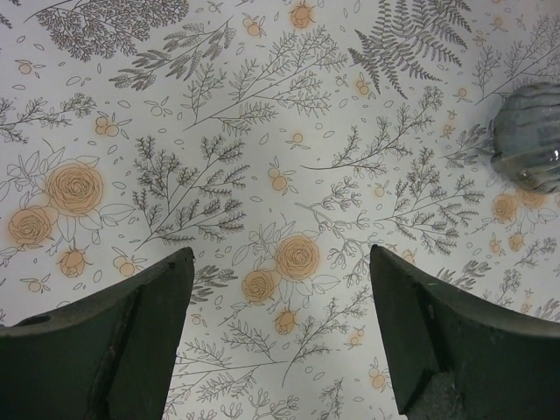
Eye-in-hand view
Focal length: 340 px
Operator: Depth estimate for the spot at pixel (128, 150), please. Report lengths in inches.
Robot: 10 in.
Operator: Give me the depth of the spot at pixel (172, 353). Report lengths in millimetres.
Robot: About 123 mm.
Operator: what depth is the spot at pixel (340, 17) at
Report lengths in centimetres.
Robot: Roughly 31 cm.
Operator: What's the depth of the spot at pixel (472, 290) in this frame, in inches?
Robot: Its depth is about 13 in.
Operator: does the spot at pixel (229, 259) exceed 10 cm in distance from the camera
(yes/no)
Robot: Yes
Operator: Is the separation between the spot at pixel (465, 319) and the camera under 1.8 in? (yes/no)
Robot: No
